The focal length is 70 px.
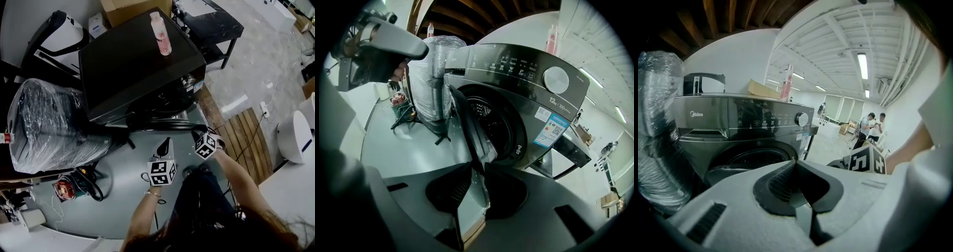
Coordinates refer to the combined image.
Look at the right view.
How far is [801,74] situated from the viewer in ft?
12.299

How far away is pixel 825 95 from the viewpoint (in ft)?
17.916

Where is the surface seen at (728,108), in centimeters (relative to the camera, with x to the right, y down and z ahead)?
(-18.5, -4.3, 16.1)

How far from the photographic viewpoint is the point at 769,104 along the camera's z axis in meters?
0.233

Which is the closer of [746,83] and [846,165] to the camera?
[846,165]

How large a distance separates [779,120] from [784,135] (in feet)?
0.237

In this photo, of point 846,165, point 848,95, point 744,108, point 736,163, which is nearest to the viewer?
point 846,165

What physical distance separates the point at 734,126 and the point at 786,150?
0.259 metres

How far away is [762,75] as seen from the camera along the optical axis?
4.335 feet

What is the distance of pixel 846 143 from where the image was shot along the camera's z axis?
9.514ft

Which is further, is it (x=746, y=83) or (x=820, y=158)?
(x=820, y=158)

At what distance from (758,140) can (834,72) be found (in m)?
3.780

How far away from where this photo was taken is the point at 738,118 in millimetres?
186

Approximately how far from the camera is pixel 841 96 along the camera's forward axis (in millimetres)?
5053

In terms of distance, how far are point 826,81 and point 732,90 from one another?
451.8 centimetres

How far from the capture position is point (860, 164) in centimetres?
11.4

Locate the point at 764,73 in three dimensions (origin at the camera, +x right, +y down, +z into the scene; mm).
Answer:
(-656, -1059, 1338)

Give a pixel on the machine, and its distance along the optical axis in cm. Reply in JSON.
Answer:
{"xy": [737, 118], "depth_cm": 18.4}
